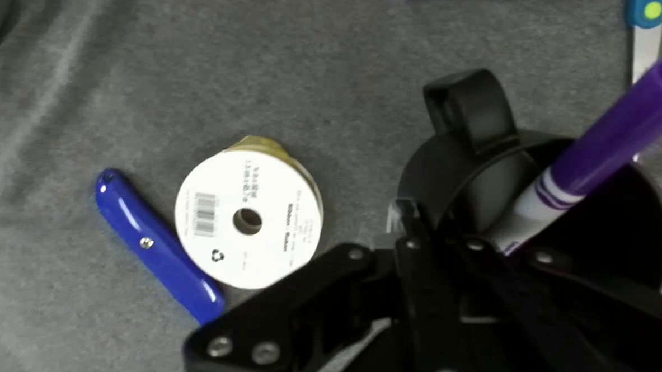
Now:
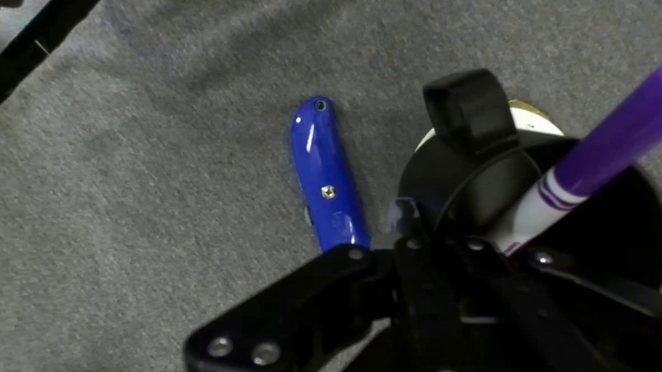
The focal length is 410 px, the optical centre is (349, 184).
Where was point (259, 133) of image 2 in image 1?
[81, 214]
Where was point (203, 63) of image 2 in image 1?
[13, 178]
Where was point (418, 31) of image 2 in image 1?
[159, 86]
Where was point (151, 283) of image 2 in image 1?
[62, 359]
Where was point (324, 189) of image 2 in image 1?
[141, 241]
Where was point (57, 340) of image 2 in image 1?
out of view
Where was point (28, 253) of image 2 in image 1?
out of view
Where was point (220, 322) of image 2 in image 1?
on the gripper
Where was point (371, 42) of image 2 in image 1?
[128, 110]
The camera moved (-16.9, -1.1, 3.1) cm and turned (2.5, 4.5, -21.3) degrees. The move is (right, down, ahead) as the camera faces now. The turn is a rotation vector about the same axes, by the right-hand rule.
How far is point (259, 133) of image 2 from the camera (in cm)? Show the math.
Match in image 1: (81, 214)
Lens distortion: small
Corrected for the turn = (81, 214) rotated by (-2.5, -4.5, 21.3) degrees = (38, 123)
Parallax in x = 38 - 259 = -221 px
Pixels from centre = 38 - 349 = -311 px
Depth = (focal length * move right - pixels from centre * move ahead) / parallax = (410 * (-16.9) - (-311) * 3.1) / (-221) = (-6929 - (-964.1)) / (-221) = -5964.9 / (-221) = 27.0 cm
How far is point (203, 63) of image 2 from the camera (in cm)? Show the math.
Match in image 1: (13, 178)
Lens distortion: small
Corrected for the turn = (13, 178) rotated by (-2.5, -4.5, 21.3) degrees = (-17, 60)
Parallax in x = -17 - 203 = -220 px
Pixels from centre = -17 - 349 = -366 px
Depth = (focal length * move right - pixels from centre * move ahead) / parallax = (410 * (-16.9) - (-366) * 3.1) / (-220) = (-6929 - (-1134.6)) / (-220) = -5794.4 / (-220) = 26.3 cm
